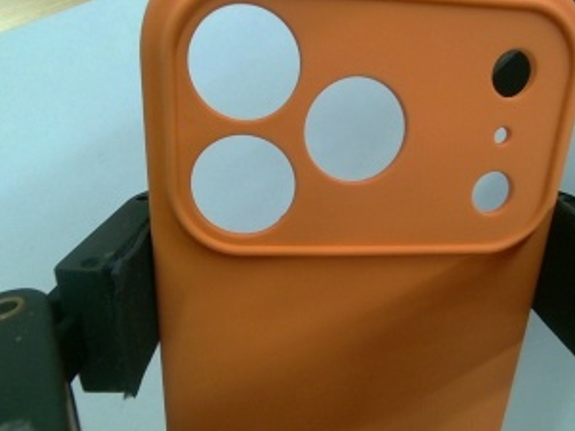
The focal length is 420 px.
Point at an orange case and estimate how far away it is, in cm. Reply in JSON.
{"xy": [344, 315], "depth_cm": 8.2}
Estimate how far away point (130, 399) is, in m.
0.189
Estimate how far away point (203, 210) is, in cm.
24.9
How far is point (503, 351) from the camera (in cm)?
8.9
